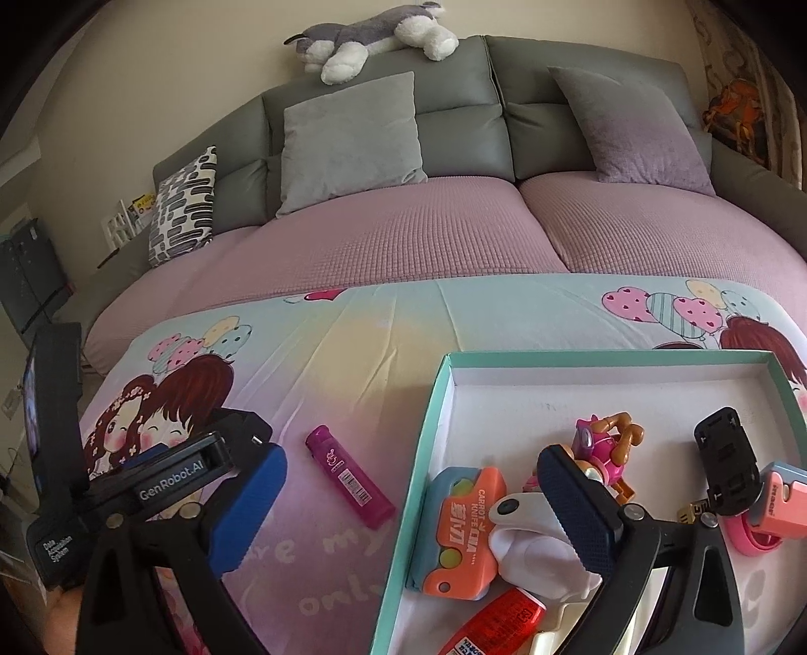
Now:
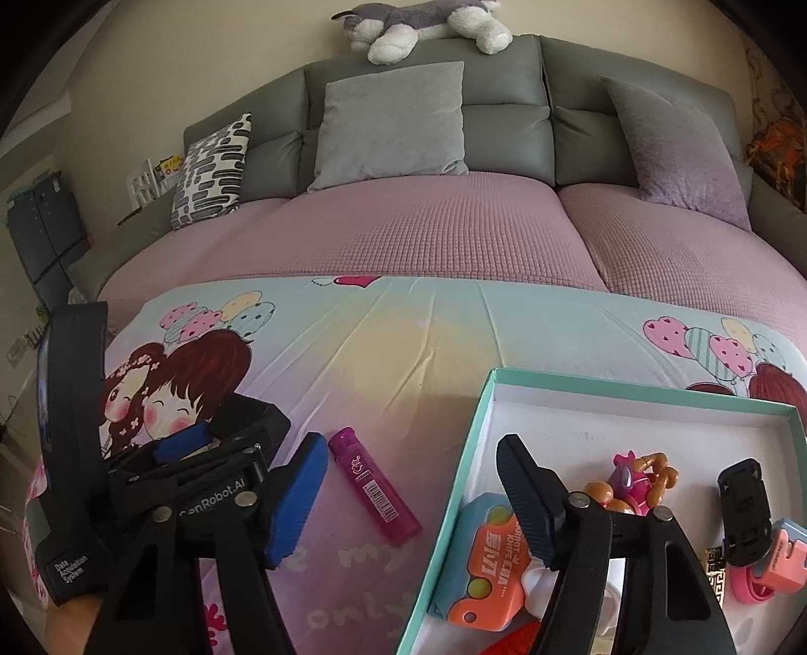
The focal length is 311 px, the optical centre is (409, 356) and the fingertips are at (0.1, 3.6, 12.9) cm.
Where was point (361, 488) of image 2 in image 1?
[336, 478]
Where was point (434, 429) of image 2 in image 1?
[400, 417]
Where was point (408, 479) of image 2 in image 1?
[379, 464]
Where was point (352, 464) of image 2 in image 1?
[327, 457]
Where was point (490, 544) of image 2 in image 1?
[455, 514]
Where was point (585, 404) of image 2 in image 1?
[542, 377]
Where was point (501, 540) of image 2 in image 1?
[466, 510]
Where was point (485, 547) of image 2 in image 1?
[451, 517]
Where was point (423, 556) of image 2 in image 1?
[396, 534]
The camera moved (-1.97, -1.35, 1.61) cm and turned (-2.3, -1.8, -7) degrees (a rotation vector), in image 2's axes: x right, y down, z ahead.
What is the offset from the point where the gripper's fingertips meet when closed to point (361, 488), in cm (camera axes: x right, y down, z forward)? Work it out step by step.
Match in image 1: (336, 478)
Lens distortion: small
Without the rotation = (336, 478) rotated by (2.3, 1.8, 7) degrees = (334, 454)
Shift in y = 454 - 488 = -34 px
Pixels from centre = 454 - 356 = 98 px
Depth = (focal length · move down - pixels from centre · move ahead) / shift = (311 · (-1.35) - 98 · 1.61) / (-34) = (-419.85 - 157.78) / (-34) = -577.63 / (-34) = 17.0 cm
Right of the camera ≈ -2.8 cm
Down from the camera ≈ 7.8 cm
Offset = (right, down, depth) - fingertips = (-2.8, 7.8, 17.0) - (0.1, 3.6, 12.9) = (-2.9, 4.2, 4.1) cm
Between the fingers? no
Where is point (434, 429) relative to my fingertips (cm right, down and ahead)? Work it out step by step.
Match in image 1: (400, 417)
Lens distortion: small
Without the rotation = (400, 417) rotated by (2.3, 1.8, 7) degrees = (403, 403)
Shift in x = 403 - 434 = -31 px
Pixels from centre = 403 - 409 = -6 px
Depth = (focal length · move right - pixels from centre · move ahead) / shift = (311 · (-1.97) - (-6) · 1.61) / (-31) = (-612.67 - (-9.66)) / (-31) = -603.01 / (-31) = 19.5 cm
Right of the camera = (x - centre x) · depth / focal length = (434 - 409) · 19.5 / 311 = 1.6 cm
Down from the camera = (y - centre y) · depth / focal length = (429 - 356) · 19.5 / 311 = 4.6 cm
Offset = (right, down, depth) - fingertips = (1.6, 4.6, 19.5) - (0.1, 3.6, 12.9) = (1.5, 1.0, 6.6) cm
Between the fingers? no
